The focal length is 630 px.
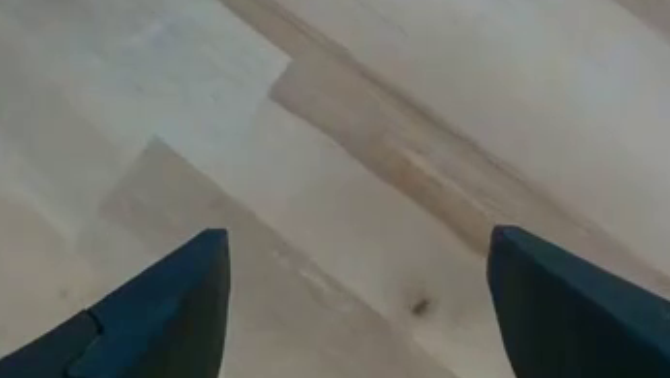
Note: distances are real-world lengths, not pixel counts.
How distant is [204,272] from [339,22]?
0.117 meters

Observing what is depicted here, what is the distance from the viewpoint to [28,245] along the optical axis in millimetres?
193

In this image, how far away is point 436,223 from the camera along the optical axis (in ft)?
0.604

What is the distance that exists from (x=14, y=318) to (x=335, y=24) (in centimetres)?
13.4

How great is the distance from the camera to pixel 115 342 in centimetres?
6.6

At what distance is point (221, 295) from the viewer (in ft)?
0.319

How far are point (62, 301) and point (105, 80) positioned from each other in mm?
69

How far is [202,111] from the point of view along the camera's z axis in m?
0.188

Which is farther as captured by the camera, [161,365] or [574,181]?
[574,181]

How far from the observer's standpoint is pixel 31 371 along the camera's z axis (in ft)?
0.198

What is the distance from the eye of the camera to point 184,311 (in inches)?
3.05

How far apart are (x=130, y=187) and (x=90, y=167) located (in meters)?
0.014

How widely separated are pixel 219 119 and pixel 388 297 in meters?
0.072

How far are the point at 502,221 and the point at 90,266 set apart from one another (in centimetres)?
12.4

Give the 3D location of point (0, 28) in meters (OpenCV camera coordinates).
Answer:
(-0.105, -0.050, 0.191)

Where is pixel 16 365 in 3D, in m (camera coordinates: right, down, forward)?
(-0.031, 0.017, 0.061)

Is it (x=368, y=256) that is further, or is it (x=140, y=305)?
(x=368, y=256)

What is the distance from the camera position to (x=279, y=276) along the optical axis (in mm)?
188

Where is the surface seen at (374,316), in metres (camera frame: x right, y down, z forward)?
(0.011, 0.037, 0.186)

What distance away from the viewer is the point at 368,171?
7.28 inches
